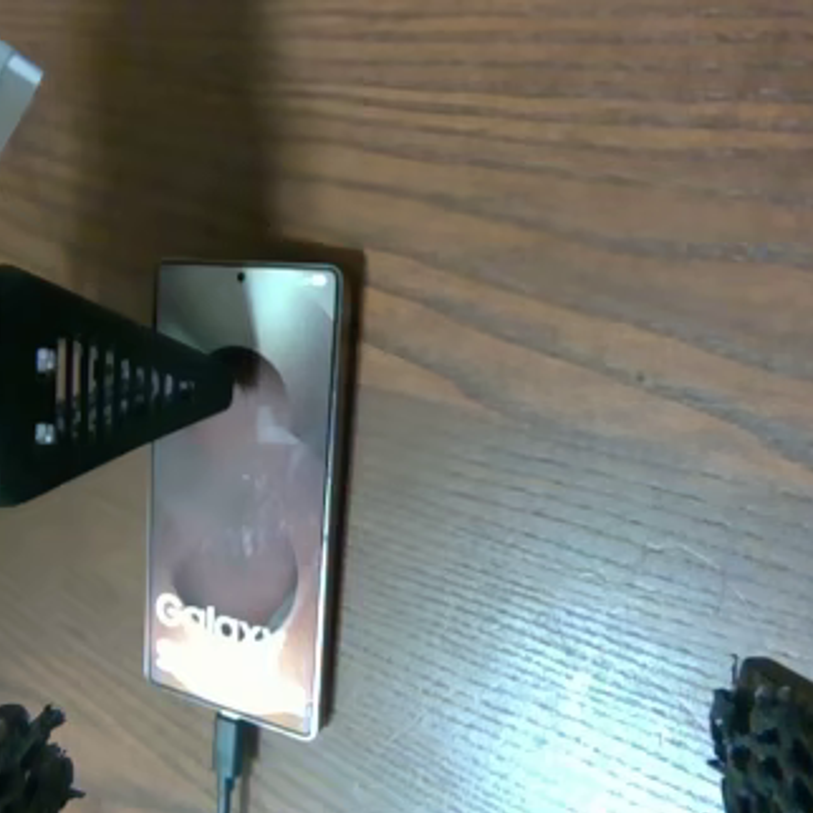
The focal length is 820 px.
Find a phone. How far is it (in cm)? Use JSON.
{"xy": [243, 468], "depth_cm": 28.7}
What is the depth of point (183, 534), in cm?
31.0
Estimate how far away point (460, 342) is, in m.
0.246
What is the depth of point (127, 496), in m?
0.339
